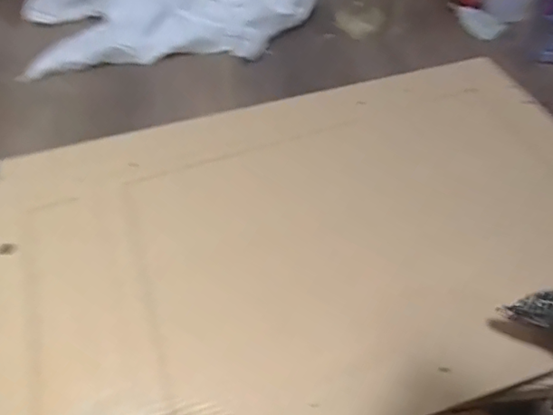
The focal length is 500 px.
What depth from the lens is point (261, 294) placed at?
455 mm

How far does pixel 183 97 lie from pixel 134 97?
0.249 feet

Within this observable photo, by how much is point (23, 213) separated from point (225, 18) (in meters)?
0.404

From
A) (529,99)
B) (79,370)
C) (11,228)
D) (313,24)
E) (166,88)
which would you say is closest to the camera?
(79,370)

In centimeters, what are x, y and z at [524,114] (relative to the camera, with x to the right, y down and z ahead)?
(28.2, -10.5, 59.4)

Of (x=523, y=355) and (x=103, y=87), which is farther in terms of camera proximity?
(x=103, y=87)

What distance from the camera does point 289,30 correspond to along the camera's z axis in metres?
0.750

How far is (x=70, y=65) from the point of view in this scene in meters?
0.730

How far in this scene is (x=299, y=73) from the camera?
2.386ft

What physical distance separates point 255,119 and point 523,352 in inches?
14.90

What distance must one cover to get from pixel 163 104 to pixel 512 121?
1.431 feet

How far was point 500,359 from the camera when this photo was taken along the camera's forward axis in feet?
1.370

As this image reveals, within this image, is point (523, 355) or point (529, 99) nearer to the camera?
point (523, 355)

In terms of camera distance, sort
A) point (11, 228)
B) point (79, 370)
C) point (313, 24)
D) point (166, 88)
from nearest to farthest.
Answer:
point (79, 370) → point (11, 228) → point (166, 88) → point (313, 24)

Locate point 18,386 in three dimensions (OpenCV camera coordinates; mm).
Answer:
(-217, 150, 404)

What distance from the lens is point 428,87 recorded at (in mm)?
637

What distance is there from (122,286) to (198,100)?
1.011 feet

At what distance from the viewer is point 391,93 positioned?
0.635 meters

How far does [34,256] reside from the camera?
491 millimetres

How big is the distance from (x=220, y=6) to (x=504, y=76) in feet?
1.337

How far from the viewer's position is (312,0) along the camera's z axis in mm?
785

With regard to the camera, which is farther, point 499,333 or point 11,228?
point 11,228

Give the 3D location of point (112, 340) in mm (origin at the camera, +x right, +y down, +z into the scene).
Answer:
(-145, 117, 431)
